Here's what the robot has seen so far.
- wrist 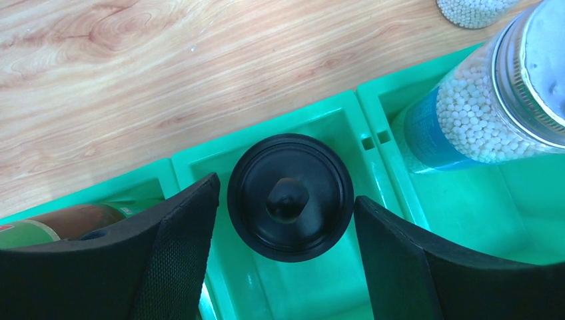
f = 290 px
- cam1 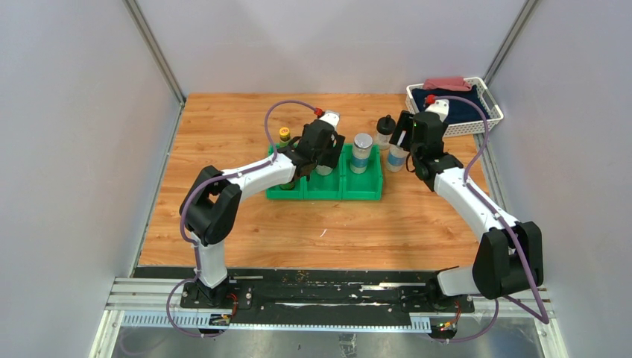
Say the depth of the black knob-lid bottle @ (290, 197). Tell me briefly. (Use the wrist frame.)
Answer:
11.5cm.
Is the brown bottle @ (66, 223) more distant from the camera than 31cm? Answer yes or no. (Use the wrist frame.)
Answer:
No
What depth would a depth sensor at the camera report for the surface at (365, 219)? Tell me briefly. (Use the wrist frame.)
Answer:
That's 13.1cm.
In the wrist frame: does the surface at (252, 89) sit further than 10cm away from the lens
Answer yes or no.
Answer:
Yes
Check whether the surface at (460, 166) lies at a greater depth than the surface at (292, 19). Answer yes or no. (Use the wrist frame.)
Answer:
No
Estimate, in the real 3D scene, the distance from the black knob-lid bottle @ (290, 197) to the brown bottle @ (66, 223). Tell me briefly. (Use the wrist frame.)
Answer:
Approximately 10.8cm.
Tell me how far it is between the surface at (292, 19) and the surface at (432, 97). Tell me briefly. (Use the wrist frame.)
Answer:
15.8cm or so.
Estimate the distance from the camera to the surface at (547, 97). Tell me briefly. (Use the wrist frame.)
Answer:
9.5cm.
